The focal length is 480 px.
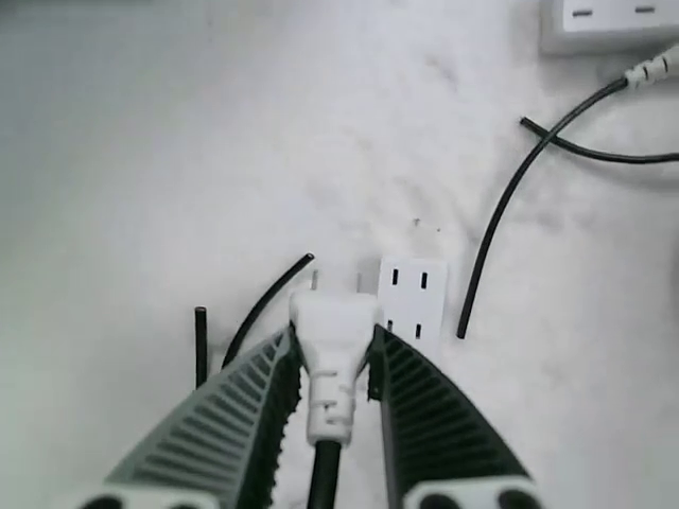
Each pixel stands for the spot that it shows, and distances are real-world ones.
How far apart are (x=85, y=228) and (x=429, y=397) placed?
0.713ft

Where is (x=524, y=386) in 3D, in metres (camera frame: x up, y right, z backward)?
(-0.060, 0.084, -0.219)

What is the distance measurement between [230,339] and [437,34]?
17.6 centimetres

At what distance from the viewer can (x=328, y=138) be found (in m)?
0.228

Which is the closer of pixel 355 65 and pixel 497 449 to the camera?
pixel 497 449

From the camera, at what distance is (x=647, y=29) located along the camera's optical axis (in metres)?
0.187

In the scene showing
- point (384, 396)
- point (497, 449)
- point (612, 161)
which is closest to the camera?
point (497, 449)

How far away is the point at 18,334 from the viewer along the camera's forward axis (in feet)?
0.858

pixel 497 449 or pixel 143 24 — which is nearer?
pixel 497 449

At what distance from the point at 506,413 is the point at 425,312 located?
0.059 meters

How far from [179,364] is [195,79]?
0.144 m

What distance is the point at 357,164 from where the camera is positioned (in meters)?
0.226

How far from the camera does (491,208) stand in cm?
21.7

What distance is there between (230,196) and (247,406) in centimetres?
15.6

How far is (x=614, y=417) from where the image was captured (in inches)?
8.41

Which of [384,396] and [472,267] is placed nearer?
[384,396]

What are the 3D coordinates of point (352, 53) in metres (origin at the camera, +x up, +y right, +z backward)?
(0.094, 0.006, -0.224)

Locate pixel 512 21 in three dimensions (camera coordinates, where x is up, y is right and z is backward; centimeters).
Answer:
(10.3, 7.6, -21.1)

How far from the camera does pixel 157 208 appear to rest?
0.799 feet

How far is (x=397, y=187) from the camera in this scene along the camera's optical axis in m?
0.224

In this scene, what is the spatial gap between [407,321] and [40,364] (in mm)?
200

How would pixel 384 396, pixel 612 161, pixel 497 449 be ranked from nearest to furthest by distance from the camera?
pixel 497 449
pixel 384 396
pixel 612 161

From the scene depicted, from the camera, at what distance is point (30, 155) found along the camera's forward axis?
9.91 inches
